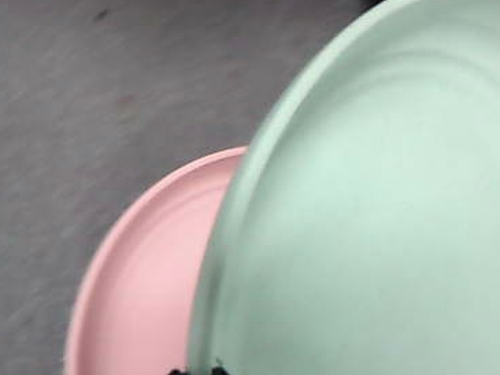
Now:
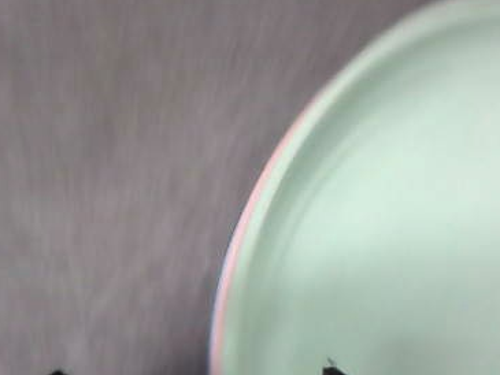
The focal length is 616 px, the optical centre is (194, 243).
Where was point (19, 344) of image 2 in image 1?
out of view
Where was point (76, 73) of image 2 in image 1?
out of view
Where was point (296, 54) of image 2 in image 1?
[119, 169]
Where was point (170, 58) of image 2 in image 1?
[29, 175]
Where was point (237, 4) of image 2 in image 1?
[76, 137]
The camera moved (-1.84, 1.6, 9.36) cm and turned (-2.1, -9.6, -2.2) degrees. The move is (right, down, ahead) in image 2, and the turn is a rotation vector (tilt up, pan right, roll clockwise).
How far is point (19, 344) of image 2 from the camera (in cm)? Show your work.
In image 1: out of view, so can't triangulate
Estimated depth ≈ 18.7 cm
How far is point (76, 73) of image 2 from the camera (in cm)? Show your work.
In image 1: out of view, so can't triangulate
Estimated depth ≈ 19.4 cm
